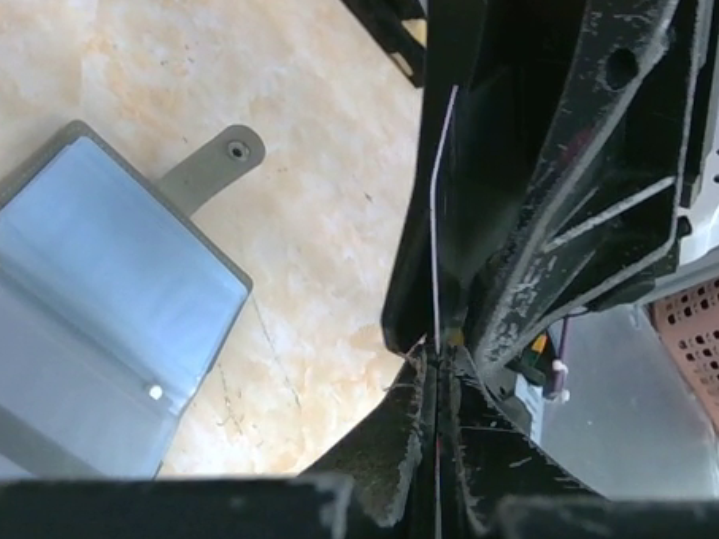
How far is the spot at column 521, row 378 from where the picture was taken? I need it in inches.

20.3 inches

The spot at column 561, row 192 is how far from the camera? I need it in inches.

6.1 inches

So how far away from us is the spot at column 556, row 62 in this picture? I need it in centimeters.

17.9 centimeters

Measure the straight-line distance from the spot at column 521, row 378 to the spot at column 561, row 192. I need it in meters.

0.384 meters

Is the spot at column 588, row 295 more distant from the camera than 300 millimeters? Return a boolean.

False

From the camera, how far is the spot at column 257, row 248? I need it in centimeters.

35.7 centimeters

